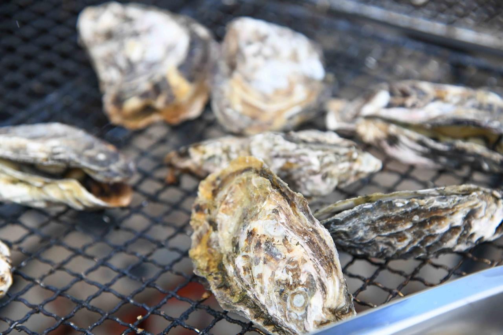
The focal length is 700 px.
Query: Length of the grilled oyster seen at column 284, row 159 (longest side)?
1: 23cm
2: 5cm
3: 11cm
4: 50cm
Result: 3: 11cm
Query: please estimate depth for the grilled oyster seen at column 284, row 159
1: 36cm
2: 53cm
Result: 1: 36cm
